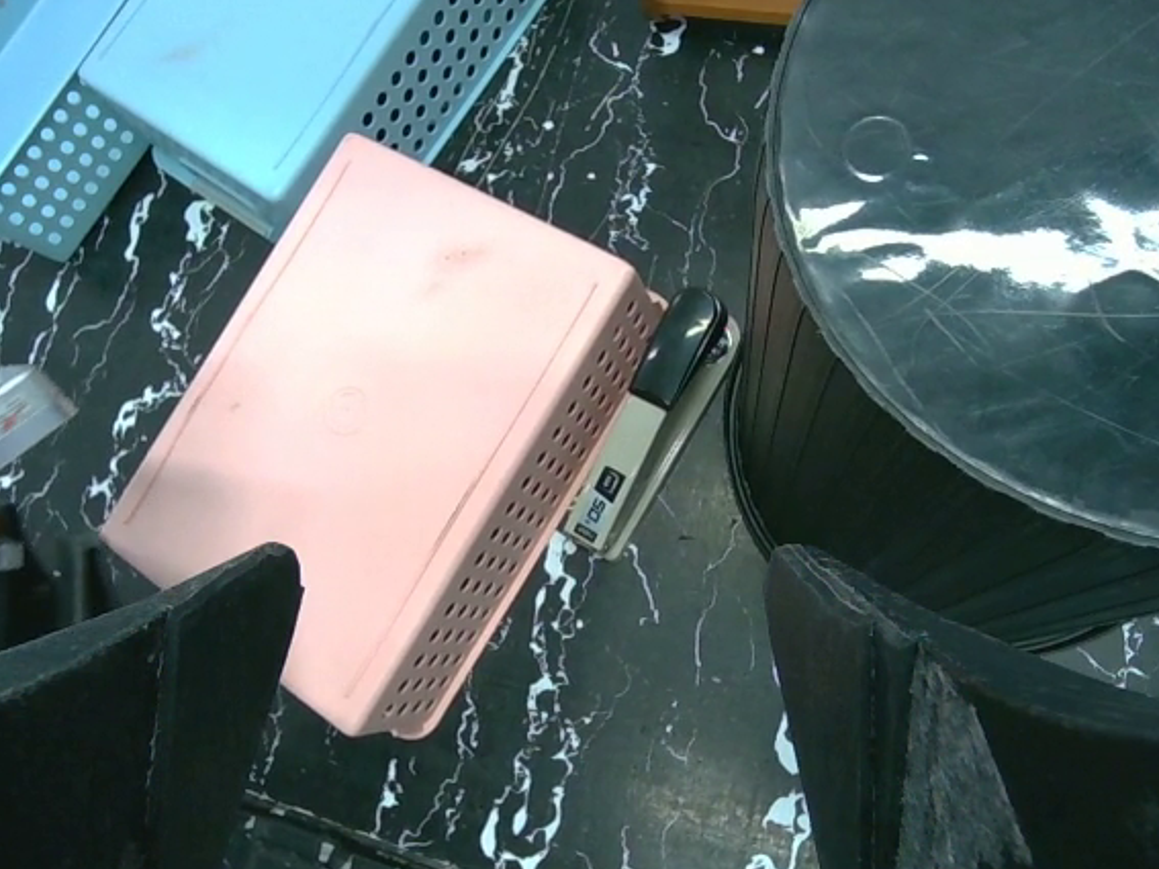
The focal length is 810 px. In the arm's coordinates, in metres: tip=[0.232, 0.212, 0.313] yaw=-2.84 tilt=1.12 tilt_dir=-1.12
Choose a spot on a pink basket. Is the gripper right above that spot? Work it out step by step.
Pink basket: pixel (389, 401)
Where the gripper would land: (710, 617)
Gap right in the image ≈ -0.147 m
Gap up in the image ≈ 0.106 m
Image right, in the arm's axes = (cos(yaw), sin(yaw)) = (cos(-2.84), sin(-2.84)) = (-0.955, -0.297)
Image up, in the arm's axes = (-sin(yaw), cos(yaw)) = (0.297, -0.955)
Move = gap right * image right + gap up * image up = -0.147 * (-0.955, -0.297) + 0.106 * (0.297, -0.955) = (0.172, -0.058) m
New position = tip + move = (0.232, 0.212) + (0.172, -0.058) = (0.404, 0.154) m
Length of the move = sqrt(0.172^2 + (-0.058)^2) = 0.182 m
Lined up (within 0.02 m)? 0.182 >= 0.02, so no
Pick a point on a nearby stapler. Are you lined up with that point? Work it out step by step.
Nearby stapler: pixel (655, 412)
Where the gripper would land: (710, 617)
Gap right in the image ≈ -0.019 m
Gap up in the image ≈ 0.101 m
Image right, in the arm's axes = (cos(yaw), sin(yaw)) = (cos(-2.84), sin(-2.84)) = (-0.955, -0.297)
Image up, in the arm's axes = (-sin(yaw), cos(yaw)) = (0.297, -0.955)
Move = gap right * image right + gap up * image up = -0.019 * (-0.955, -0.297) + 0.101 * (0.297, -0.955) = (0.048, -0.091) m
New position = tip + move = (0.232, 0.212) + (0.048, -0.091) = (0.280, 0.121) m
Length of the move = sqrt(0.048^2 + (-0.091)^2) = 0.103 m
Lined up (within 0.02 m)? 0.103 >= 0.02, so no
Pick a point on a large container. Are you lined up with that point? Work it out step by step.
Large container: pixel (1002, 217)
Where the gripper would land: (710, 617)
Gap right in the image ≈ 0.093 m
Gap up in the image ≈ 0.071 m
Image right, in the arm's axes = (cos(yaw), sin(yaw)) = (cos(-2.84), sin(-2.84)) = (-0.955, -0.297)
Image up, in the arm's axes = (-sin(yaw), cos(yaw)) = (0.297, -0.955)
Move = gap right * image right + gap up * image up = 0.093 * (-0.955, -0.297) + 0.071 * (0.297, -0.955) = (-0.068, -0.095) m
New position = tip + move = (0.232, 0.212) + (-0.068, -0.095) = (0.164, 0.117) m
Length of the move = sqrt((-0.068)^2 + (-0.095)^2) = 0.117 m
Lined up (within 0.02 m)? 0.117 >= 0.02, so no
